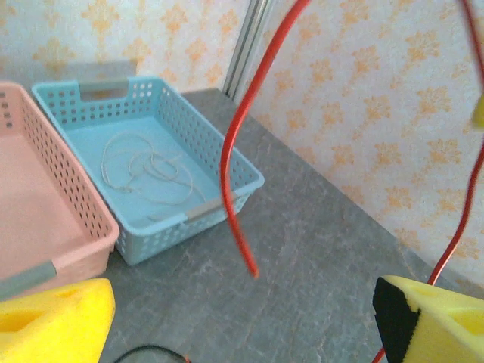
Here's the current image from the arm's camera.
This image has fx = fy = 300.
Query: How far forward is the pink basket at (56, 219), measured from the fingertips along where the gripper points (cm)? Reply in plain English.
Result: Along the tool axis, the pink basket at (56, 219) sits beyond the tool tip by 23.7 centimeters.
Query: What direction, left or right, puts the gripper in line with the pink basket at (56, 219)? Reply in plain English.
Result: Relative to the end effector, the pink basket at (56, 219) falls on the left.
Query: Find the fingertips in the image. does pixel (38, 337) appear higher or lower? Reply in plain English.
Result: Pixel (38, 337) is lower in the image.
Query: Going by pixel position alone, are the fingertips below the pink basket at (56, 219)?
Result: Yes.
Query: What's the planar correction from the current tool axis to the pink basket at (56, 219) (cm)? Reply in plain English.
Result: Aligning the claw with the pink basket at (56, 219) in the tool frame takes 23.1 centimeters to the left and 12.9 centimeters down.
